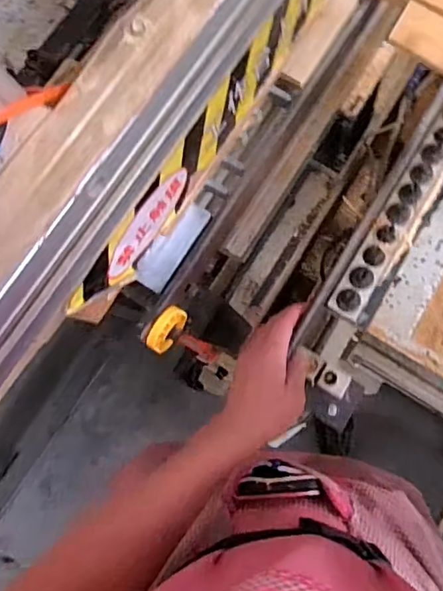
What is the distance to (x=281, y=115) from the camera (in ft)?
1.79

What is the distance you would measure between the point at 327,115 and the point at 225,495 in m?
0.49

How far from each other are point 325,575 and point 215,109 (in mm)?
349

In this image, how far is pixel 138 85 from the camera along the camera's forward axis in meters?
0.30

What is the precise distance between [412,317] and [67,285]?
43.34 inches

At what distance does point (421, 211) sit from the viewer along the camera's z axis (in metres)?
0.64

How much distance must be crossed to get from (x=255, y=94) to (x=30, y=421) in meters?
1.14

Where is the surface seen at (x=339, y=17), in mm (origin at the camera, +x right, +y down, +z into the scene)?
(135, -317, 535)

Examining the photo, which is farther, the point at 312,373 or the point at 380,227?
the point at 380,227

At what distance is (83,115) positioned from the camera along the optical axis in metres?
0.30

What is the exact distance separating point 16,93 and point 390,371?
3.201ft

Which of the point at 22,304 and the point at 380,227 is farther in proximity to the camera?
the point at 380,227

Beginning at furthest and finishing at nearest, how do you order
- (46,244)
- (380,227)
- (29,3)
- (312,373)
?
(29,3) > (380,227) > (312,373) > (46,244)

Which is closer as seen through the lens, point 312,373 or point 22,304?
point 22,304

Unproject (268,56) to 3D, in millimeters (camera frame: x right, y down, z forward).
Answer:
(44, -215, 433)

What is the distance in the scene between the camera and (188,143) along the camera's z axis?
1.311 ft

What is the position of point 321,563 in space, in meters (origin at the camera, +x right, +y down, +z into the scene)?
(0.076, 0.187, 0.394)

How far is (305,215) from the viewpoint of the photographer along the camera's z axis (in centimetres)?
96.9

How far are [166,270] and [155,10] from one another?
283 millimetres

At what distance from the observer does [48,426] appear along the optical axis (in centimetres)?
138.1

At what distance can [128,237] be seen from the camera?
407 mm

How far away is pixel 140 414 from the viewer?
143.1cm

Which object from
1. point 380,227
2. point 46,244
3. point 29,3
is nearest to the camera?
point 46,244
